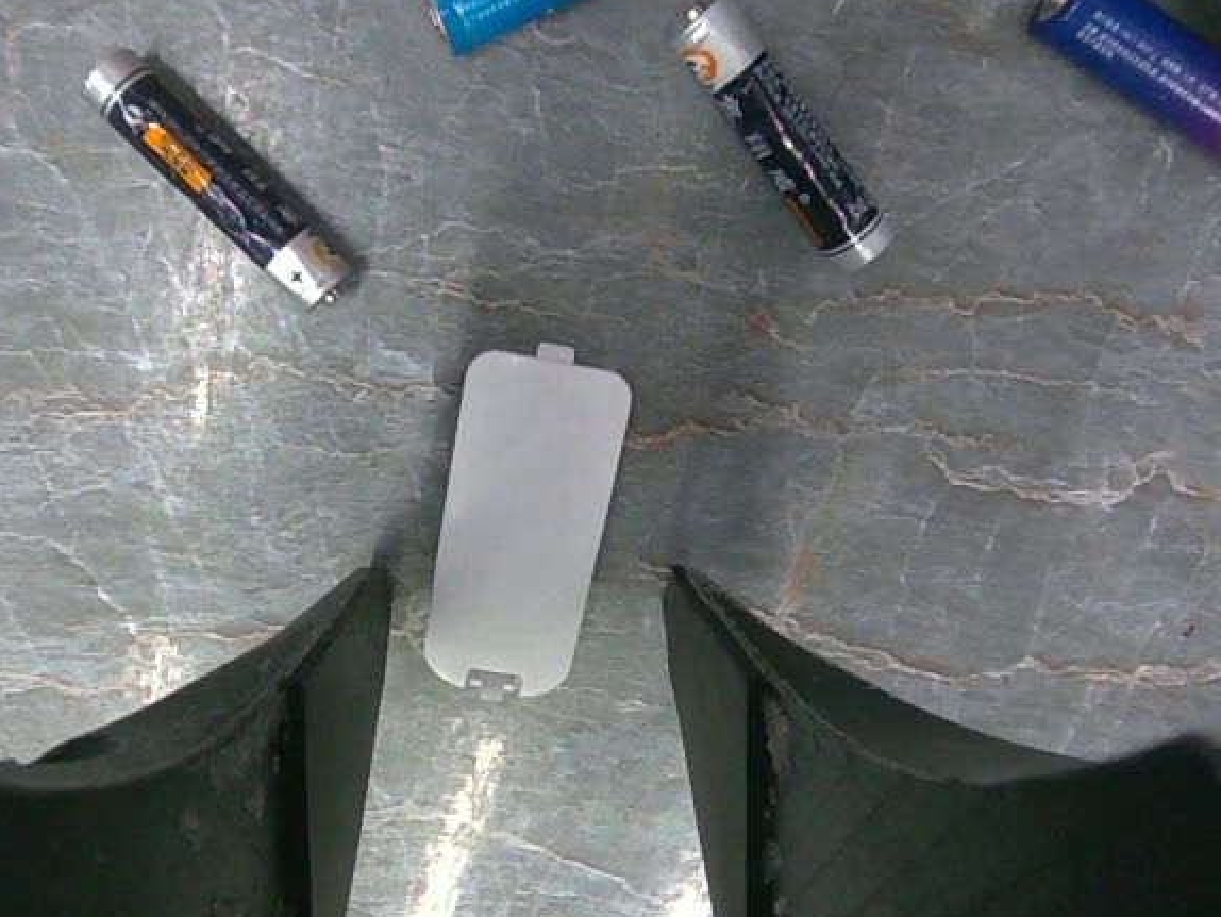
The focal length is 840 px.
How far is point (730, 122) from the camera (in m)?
0.123
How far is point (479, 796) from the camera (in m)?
0.172
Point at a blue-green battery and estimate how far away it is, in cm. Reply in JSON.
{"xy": [471, 7], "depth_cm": 10.8}
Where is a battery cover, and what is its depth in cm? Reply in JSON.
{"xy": [543, 420], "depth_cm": 13.9}
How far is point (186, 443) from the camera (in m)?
0.142
